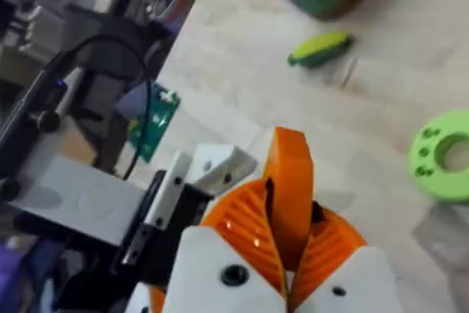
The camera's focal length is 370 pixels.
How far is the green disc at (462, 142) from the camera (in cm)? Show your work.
True size: about 8.4 cm
Edge pixels: (462, 110), (462, 202)
Size in the image = 202 - 110 = 92 px
Depth = focal length * true size / size in the image = 370 * 8.4 / 92 = 33.8 cm
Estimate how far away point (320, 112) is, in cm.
49.2
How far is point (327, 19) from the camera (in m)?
0.533
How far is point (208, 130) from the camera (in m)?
0.672
